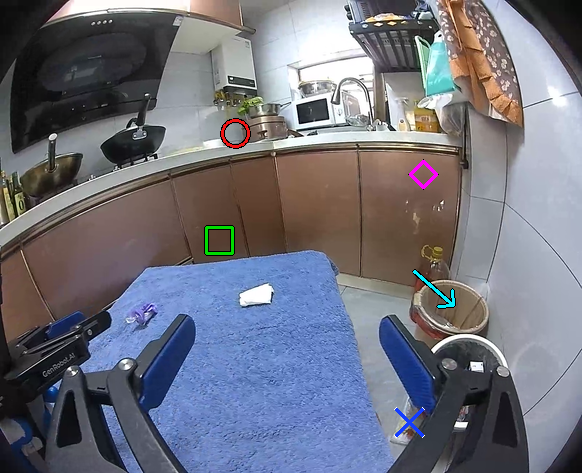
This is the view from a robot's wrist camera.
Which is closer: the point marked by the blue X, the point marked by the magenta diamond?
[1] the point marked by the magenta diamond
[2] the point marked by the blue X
2
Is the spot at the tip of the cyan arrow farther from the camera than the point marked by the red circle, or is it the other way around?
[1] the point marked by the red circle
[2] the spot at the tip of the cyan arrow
1
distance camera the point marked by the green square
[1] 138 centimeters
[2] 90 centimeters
2
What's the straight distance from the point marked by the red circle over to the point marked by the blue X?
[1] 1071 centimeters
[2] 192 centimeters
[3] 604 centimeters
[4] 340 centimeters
2
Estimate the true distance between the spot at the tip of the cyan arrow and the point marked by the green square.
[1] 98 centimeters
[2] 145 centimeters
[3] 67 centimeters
1
